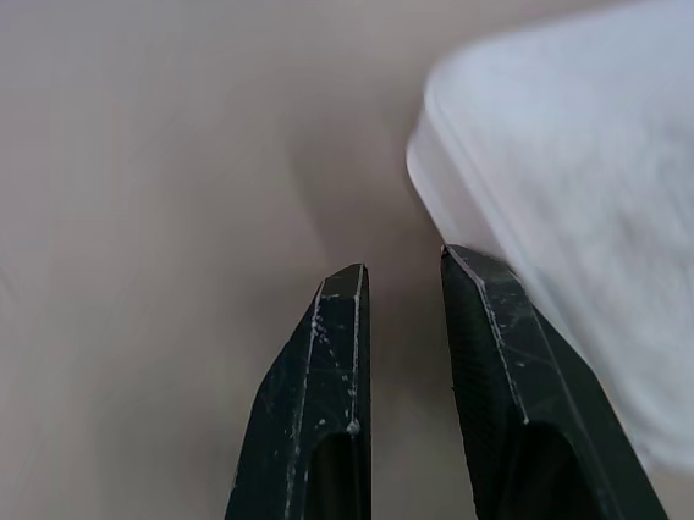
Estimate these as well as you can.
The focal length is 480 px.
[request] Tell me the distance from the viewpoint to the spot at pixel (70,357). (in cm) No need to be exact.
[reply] That's 10 centimetres.
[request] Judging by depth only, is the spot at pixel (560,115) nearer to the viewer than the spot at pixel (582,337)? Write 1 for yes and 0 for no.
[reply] 0
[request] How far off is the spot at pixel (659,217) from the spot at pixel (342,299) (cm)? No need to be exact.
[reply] Somewhere around 7 centimetres.
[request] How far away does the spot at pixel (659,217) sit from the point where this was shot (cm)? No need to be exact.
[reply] 9 centimetres from the camera.
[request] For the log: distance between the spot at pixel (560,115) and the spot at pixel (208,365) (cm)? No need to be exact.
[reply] Looks like 9 centimetres.
